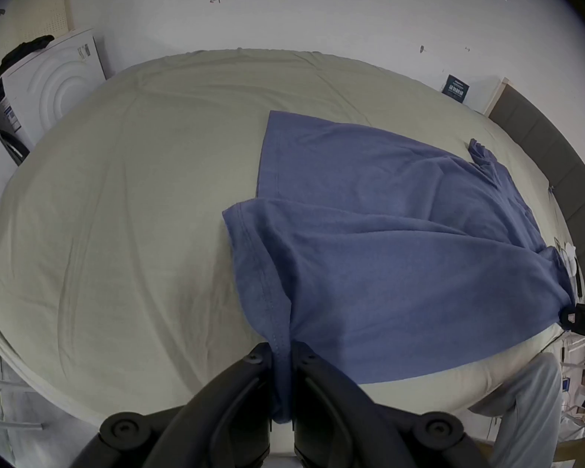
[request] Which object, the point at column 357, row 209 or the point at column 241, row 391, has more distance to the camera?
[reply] point at column 357, row 209
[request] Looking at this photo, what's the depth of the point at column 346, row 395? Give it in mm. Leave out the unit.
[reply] 57
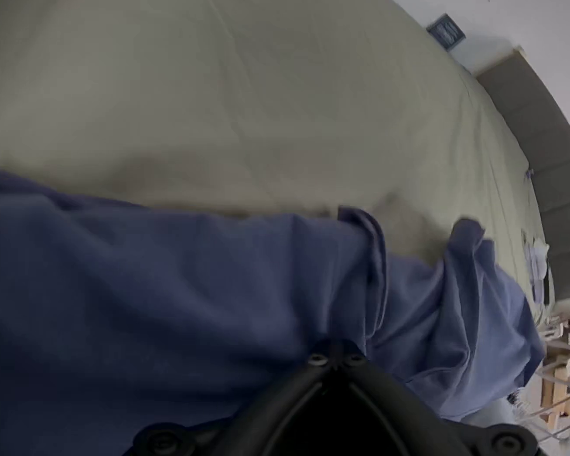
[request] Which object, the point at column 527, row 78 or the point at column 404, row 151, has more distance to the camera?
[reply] point at column 527, row 78
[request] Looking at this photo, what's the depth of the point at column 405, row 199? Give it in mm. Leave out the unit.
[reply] 202
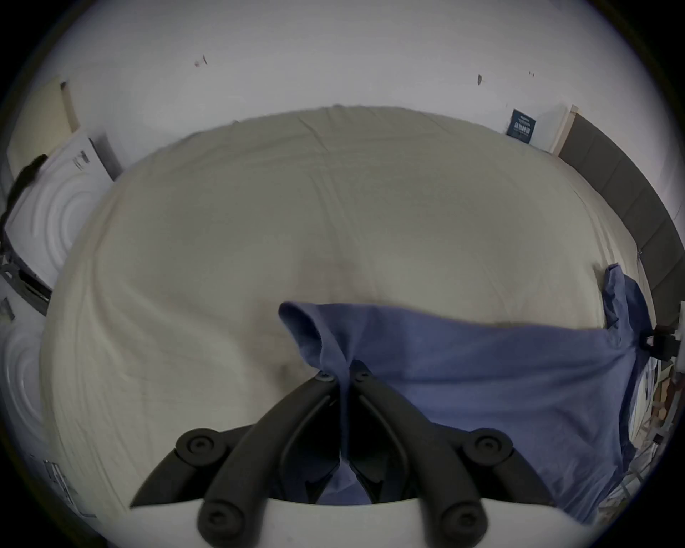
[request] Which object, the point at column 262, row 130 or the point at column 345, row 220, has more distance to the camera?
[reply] point at column 262, row 130
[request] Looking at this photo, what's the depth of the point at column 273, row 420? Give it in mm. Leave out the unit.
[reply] 57
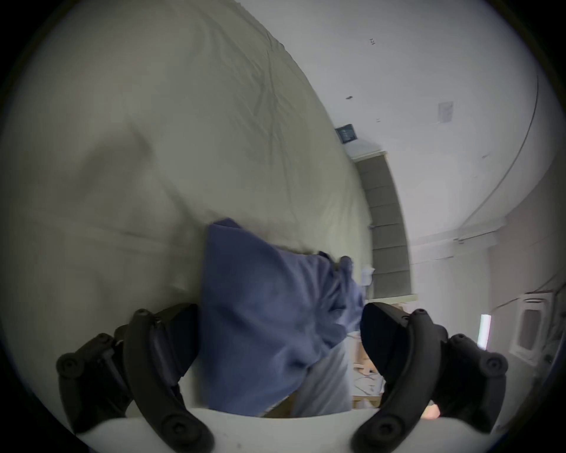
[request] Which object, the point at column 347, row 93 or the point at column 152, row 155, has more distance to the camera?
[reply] point at column 347, row 93
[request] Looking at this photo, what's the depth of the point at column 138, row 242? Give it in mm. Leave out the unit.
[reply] 79
